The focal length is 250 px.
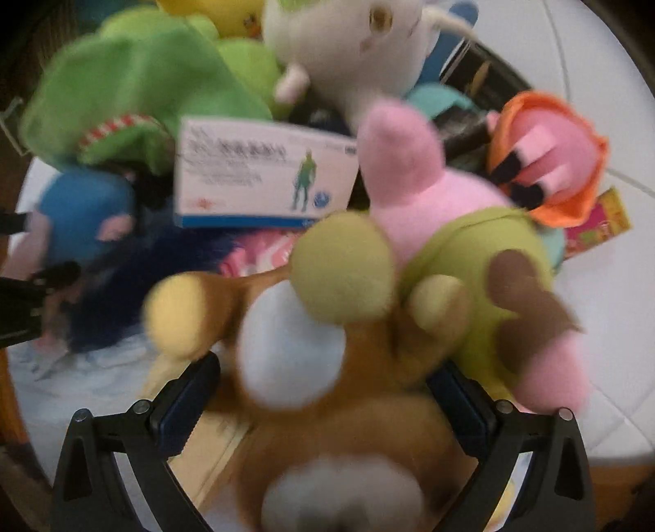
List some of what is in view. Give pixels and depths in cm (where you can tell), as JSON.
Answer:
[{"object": "white plush", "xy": [348, 49]}, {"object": "pink plush", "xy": [409, 163], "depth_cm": 9.5}, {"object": "white medicine box", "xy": [262, 176], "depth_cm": 14.4}, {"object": "brown bear plush", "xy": [360, 417]}]

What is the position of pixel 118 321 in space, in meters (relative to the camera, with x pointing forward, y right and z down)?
(0.161, -0.173, 0.035)

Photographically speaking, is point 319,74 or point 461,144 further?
point 461,144

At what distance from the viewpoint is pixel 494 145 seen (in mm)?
123

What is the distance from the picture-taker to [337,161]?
155 mm

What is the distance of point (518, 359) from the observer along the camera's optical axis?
6.5 cm

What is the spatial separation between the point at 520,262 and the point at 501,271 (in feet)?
0.04

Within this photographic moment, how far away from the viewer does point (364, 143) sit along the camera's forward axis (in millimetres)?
98

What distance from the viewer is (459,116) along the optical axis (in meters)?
0.14

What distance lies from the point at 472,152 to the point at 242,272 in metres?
0.20

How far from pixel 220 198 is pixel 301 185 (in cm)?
5.3

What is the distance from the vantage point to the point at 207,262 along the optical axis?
0.17 meters

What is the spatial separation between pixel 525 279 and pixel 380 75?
16.8 cm

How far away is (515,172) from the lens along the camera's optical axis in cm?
10.9

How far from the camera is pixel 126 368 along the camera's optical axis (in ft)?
0.50

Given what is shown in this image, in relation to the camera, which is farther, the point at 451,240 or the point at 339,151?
the point at 339,151

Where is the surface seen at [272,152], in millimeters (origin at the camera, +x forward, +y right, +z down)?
(137, -30, -77)

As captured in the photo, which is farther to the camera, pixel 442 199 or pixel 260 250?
pixel 260 250
